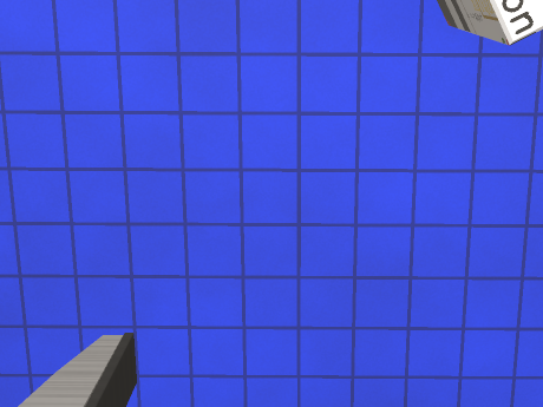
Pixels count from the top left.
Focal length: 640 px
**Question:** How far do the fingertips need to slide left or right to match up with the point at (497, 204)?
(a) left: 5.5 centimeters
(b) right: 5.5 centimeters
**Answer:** (b)

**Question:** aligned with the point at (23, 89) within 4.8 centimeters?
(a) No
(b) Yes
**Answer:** (a)

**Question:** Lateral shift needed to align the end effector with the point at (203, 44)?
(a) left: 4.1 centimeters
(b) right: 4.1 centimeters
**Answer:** (a)

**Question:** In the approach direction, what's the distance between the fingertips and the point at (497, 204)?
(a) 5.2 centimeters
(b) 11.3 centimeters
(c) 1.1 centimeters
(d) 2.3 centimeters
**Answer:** (b)

